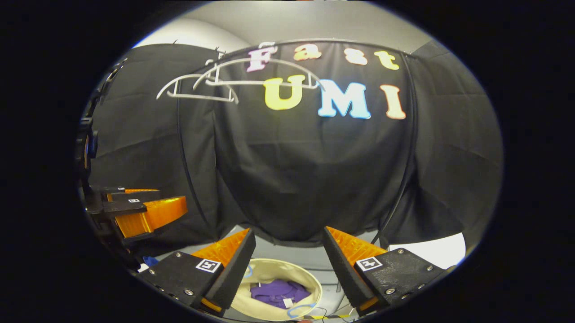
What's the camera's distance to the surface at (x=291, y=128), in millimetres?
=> 915 mm
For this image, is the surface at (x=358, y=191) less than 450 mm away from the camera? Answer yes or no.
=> no
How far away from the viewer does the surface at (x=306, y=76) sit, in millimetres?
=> 847 mm
